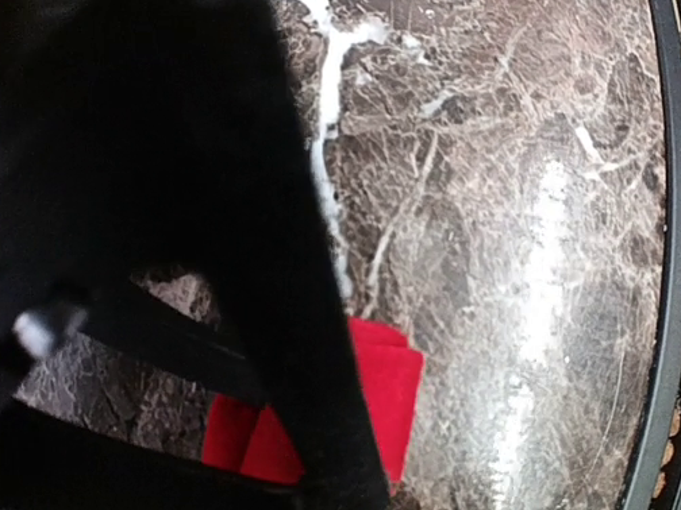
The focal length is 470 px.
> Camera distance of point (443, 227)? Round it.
That's 4 in.
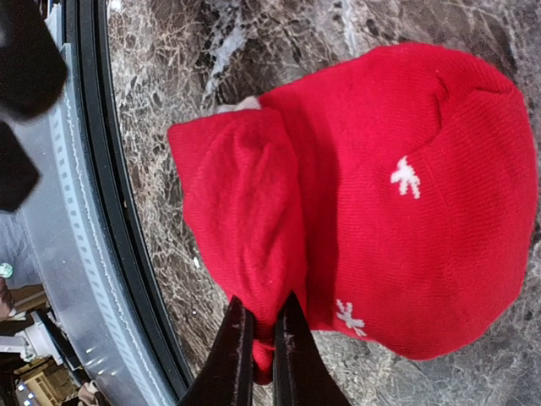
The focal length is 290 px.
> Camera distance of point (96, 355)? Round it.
That's 13 in.
